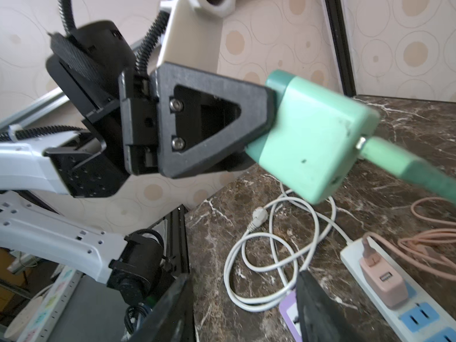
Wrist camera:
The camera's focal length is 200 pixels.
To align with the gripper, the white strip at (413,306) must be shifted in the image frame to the left.
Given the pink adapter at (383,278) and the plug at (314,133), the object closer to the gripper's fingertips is the plug.
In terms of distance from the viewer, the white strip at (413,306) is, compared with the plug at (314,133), farther.
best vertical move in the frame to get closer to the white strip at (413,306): down
